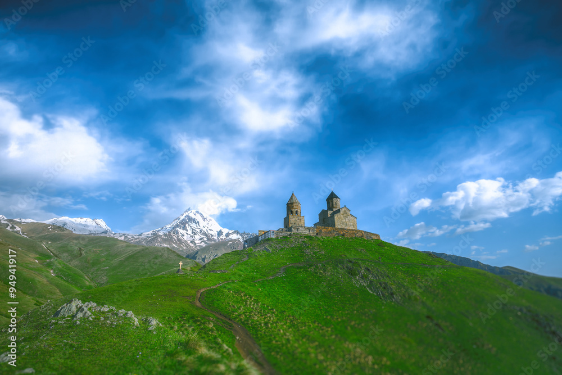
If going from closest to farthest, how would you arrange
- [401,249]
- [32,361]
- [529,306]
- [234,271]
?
[32,361]
[529,306]
[234,271]
[401,249]

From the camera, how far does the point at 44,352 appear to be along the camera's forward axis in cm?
2106

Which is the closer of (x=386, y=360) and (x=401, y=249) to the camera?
(x=386, y=360)

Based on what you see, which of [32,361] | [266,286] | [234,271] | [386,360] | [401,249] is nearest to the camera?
[32,361]

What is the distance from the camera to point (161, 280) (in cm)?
4975

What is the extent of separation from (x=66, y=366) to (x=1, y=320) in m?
45.7

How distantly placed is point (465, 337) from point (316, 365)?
18767 mm

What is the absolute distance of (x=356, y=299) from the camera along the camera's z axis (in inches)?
1640

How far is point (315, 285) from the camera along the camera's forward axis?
4809cm

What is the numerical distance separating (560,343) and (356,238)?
170ft

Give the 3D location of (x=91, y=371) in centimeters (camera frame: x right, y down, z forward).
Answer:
(-1471, 1429, 1941)

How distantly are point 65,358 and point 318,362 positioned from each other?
70.9 ft

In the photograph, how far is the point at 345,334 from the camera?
29750mm

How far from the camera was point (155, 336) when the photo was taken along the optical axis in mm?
26500

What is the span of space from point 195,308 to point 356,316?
2304cm

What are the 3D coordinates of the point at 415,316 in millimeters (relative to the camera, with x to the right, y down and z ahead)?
(17571, 16871, 32812)

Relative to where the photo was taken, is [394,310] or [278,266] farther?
[278,266]

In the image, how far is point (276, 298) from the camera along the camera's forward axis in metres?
42.8

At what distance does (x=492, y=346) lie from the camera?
91.1 ft

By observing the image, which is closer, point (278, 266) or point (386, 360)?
point (386, 360)

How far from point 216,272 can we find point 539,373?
53.1 m

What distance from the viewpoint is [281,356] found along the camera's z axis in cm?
2511

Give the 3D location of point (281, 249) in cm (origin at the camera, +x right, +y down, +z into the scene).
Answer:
(8, 1735, 6962)
